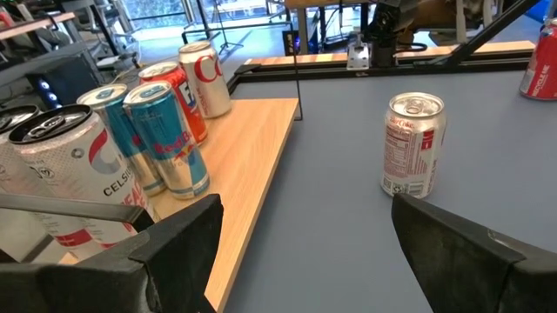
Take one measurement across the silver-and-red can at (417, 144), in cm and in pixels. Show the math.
Actual span ≈ 5.9 cm
Opposite edges: (385, 142), (440, 147)
Span in pixels = sqrt((440 - 385)^2 + (147 - 142)^2) = 55 px
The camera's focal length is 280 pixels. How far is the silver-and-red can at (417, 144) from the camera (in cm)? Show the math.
Depth = focal length * actual span / span in pixels = 280 * 5.9 / 55 = 30.0 cm
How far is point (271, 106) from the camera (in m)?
0.552
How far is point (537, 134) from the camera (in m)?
0.460
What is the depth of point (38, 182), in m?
0.205
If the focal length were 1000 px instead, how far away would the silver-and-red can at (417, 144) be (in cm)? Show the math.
Depth = focal length * actual span / span in pixels = 1000 * 5.9 / 55 = 107.3 cm
